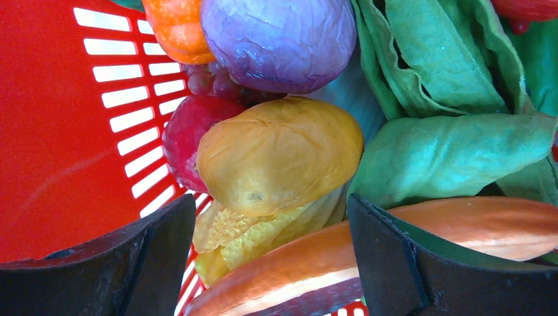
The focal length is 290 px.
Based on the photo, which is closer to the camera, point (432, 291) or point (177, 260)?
point (432, 291)

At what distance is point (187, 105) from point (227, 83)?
0.031 m

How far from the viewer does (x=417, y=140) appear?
5.19 inches

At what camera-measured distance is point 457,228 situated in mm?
119

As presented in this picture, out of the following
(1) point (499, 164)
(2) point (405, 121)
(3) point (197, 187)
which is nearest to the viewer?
(1) point (499, 164)

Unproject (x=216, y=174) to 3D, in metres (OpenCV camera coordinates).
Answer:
(-0.030, 0.007, 0.134)

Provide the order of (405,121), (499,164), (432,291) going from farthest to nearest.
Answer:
1. (405,121)
2. (499,164)
3. (432,291)

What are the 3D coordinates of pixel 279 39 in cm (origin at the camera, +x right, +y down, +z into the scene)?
(0.0, -5.0, 11.7)

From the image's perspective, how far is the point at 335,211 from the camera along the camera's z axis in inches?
6.87

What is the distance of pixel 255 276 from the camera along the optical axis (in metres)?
0.149

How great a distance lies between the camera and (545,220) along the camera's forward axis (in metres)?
0.119

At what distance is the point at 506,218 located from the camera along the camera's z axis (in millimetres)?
119

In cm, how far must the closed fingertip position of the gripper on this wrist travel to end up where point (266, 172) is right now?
2.6

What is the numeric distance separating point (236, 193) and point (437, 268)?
89 mm

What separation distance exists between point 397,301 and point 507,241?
68mm

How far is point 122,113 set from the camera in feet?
0.573

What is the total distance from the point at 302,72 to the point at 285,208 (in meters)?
0.063

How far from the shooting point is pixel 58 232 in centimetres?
13.5

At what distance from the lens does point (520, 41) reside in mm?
164

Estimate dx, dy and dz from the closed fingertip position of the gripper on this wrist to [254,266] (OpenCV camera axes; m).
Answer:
(-0.010, 0.037, 0.006)

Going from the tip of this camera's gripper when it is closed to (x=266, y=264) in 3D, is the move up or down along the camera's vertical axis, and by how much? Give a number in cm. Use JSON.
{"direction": "down", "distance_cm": 3.5}

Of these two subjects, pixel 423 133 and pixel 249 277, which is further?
pixel 249 277

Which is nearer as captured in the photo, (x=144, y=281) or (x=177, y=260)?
(x=144, y=281)

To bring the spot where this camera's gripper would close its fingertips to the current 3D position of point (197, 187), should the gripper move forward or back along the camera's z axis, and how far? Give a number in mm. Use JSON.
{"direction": "forward", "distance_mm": 47}

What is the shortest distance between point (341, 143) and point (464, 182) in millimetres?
56

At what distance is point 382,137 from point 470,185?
0.146 ft

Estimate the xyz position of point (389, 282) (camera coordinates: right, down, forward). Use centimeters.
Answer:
(3.6, 4.0, 9.3)
